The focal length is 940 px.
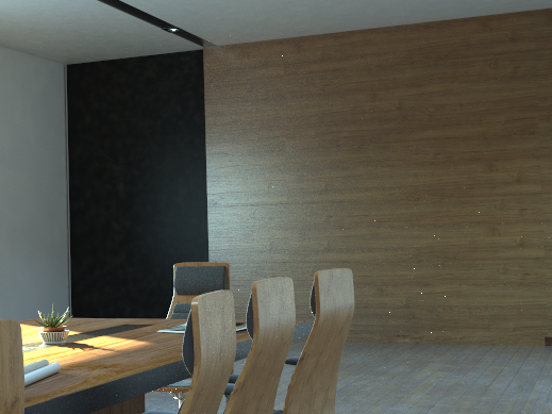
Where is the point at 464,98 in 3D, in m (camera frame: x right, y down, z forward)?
(2.14, -1.24, 10.91)

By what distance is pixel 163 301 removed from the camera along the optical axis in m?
12.2

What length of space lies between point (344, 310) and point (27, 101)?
857 centimetres

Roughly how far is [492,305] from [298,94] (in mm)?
3380

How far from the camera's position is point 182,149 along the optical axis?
12.2 metres

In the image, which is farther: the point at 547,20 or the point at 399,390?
the point at 547,20

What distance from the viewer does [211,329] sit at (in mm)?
2526

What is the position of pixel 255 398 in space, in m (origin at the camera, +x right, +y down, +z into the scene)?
(-0.07, 0.70, 3.44)

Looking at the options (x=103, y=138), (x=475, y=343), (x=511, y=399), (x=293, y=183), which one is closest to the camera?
(x=511, y=399)

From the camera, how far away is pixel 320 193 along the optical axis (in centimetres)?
1144

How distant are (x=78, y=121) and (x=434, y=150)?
484 centimetres

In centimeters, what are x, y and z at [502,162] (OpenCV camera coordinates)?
(253, -50, 1076)

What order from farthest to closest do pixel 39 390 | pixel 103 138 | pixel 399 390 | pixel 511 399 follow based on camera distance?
pixel 103 138 → pixel 399 390 → pixel 511 399 → pixel 39 390

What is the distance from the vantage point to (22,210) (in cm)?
1170

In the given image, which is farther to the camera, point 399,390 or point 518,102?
point 518,102

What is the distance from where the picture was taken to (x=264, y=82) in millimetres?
11709

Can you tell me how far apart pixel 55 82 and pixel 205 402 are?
10.6m

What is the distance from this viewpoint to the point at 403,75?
1114 cm

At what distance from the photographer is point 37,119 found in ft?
39.7

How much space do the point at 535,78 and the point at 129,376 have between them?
329 inches

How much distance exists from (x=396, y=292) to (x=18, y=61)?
5483 mm

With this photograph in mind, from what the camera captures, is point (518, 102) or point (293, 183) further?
point (293, 183)

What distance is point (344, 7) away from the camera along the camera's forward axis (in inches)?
402
